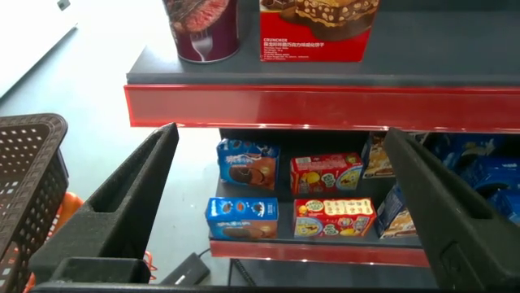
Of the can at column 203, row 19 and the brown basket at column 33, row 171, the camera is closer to the can.
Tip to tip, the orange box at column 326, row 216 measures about 15.1cm.
